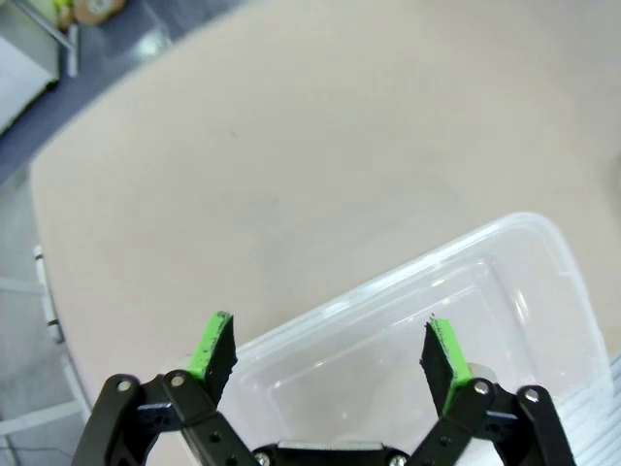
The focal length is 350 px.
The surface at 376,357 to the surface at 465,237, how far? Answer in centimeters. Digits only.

14.4

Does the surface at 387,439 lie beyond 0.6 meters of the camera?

nope

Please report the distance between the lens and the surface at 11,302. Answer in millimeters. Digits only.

1290

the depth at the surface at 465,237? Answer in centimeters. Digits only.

32.1

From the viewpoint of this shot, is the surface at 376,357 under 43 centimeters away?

yep

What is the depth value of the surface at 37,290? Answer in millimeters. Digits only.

1267

